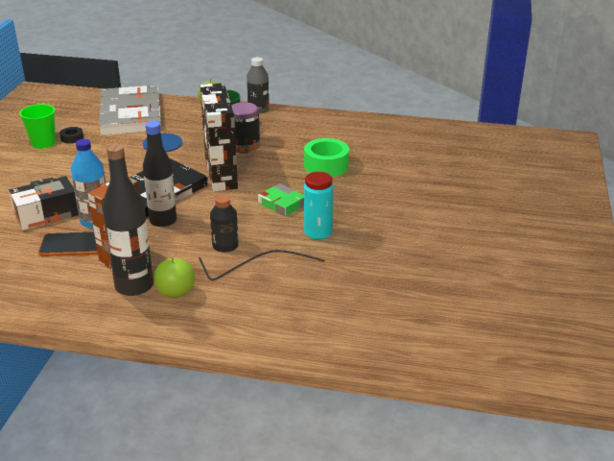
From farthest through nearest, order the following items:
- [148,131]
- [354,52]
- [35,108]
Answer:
[354,52] → [35,108] → [148,131]

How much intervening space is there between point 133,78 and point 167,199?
3199mm

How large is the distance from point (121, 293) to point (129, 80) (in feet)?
11.069

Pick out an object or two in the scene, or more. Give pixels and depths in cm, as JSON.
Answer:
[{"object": "jar", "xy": [247, 127], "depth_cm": 205.4}]

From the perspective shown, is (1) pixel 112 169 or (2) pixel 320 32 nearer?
(1) pixel 112 169

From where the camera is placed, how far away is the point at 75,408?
264.4cm

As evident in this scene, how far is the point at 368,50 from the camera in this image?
513.6cm

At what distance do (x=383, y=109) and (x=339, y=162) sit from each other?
2540 millimetres

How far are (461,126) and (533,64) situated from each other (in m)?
2.143

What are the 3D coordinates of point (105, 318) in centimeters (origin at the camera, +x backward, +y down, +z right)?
(-156.0, 16.3, -37.5)

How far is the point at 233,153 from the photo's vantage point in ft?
6.232

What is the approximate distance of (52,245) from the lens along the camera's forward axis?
1.745 meters

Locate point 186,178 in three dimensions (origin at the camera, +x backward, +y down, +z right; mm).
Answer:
(-1944, -121, -278)

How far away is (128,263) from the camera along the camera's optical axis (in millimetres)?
1575

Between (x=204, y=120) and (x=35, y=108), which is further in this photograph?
(x=35, y=108)

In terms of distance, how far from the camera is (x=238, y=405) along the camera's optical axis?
2.655m

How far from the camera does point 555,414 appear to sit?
4.498 ft

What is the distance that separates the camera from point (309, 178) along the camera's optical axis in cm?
172.2
